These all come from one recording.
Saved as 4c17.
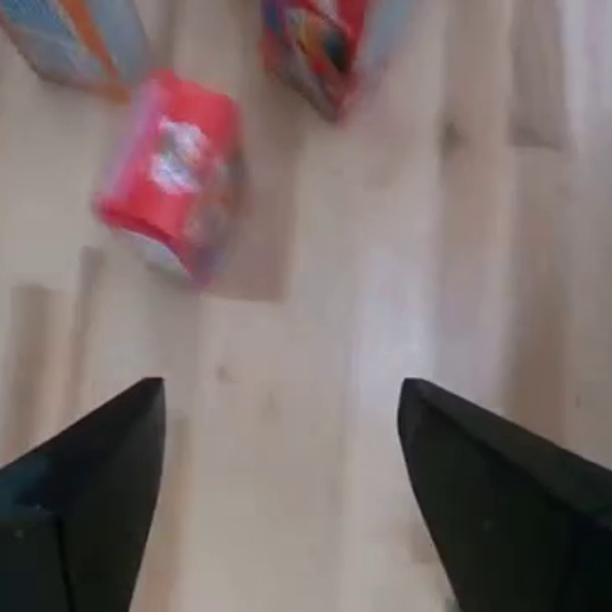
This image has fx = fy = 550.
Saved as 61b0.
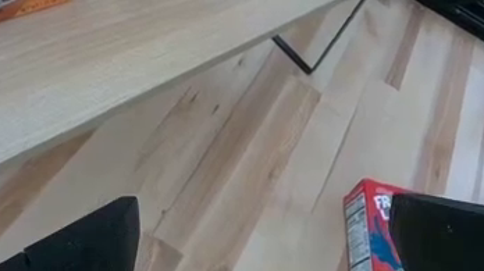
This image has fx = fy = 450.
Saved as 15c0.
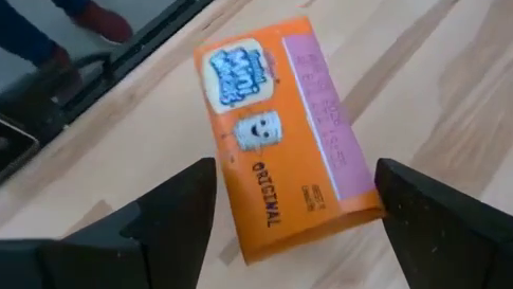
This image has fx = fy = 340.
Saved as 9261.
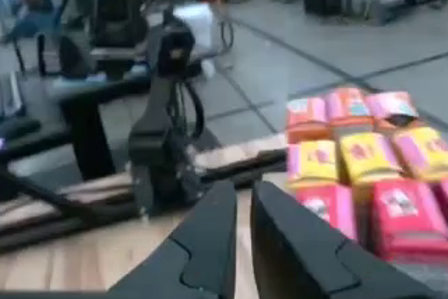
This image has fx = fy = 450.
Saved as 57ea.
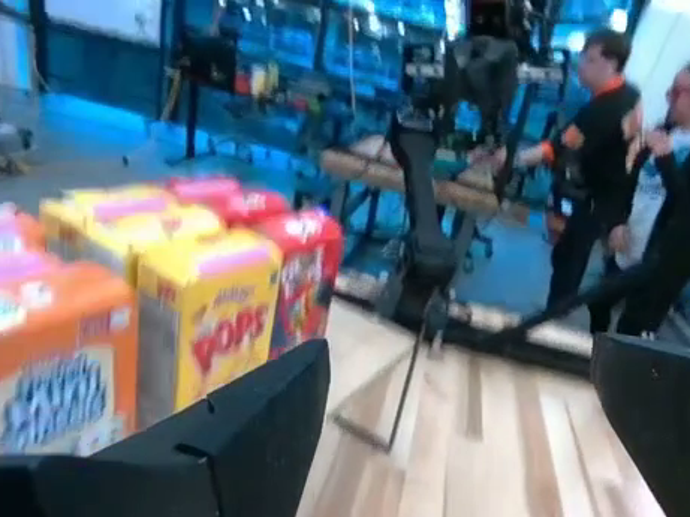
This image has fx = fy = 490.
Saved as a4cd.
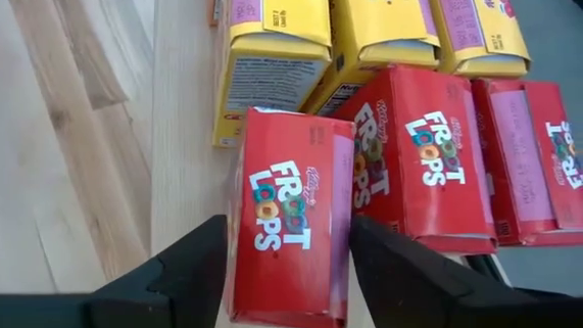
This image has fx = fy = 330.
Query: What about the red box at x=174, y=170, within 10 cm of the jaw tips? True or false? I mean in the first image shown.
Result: false
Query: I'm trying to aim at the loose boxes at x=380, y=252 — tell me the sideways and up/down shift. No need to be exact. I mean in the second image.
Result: Translate 13 cm to the right and 18 cm down.
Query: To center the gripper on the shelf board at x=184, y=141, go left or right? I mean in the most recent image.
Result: Confirmed: left.
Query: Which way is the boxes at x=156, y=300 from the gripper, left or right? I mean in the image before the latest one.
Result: left
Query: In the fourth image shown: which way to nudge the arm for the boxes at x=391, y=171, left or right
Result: I'm going with right.
